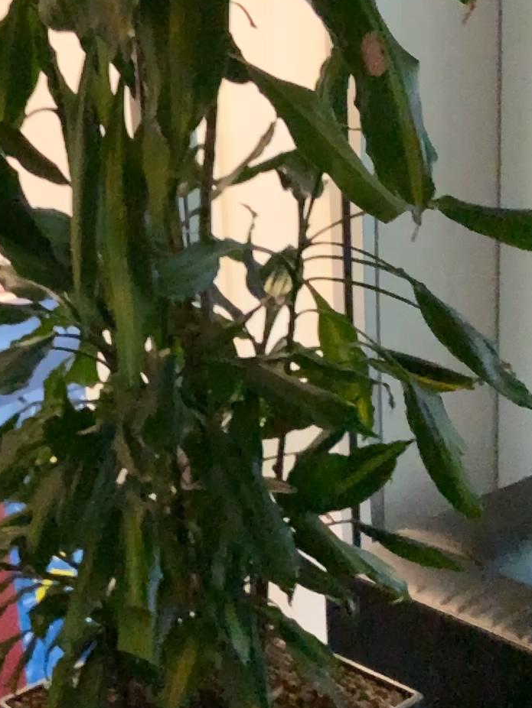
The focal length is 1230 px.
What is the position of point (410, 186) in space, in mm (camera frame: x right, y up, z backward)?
(116, 134, -1014)

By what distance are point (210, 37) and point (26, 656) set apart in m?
0.79

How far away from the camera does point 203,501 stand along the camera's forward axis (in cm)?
118

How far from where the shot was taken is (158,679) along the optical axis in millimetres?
1327

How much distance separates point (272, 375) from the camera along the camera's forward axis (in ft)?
4.21

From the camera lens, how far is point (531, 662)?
5.98ft

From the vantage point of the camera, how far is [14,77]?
1.27 m

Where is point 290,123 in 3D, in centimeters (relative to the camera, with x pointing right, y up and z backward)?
(2, 21, -115)

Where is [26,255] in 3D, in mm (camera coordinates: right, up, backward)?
(-249, 103, -1274)

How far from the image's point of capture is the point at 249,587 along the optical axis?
4.34ft

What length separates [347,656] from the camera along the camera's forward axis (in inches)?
75.8

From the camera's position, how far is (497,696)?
1901 mm

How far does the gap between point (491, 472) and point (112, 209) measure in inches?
69.4

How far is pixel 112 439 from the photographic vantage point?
1.16 meters
